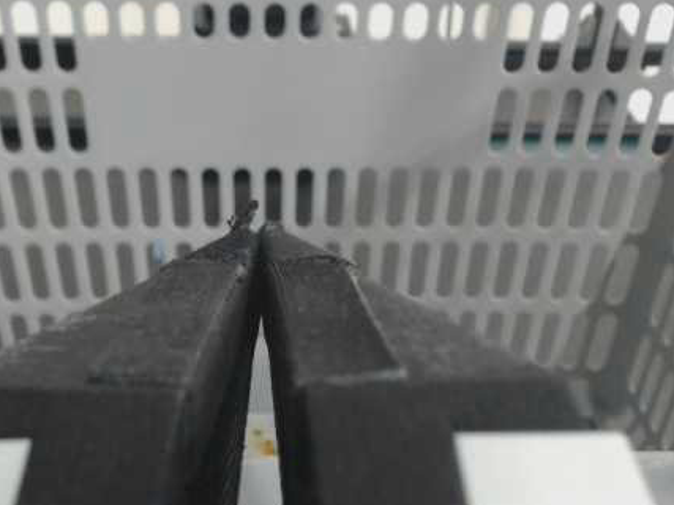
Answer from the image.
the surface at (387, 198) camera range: 0.521 meters
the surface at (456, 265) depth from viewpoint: 0.539 meters
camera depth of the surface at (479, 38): 0.475 meters
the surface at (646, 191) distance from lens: 0.525 meters
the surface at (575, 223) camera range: 0.540 meters
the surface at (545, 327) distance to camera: 0.566 meters
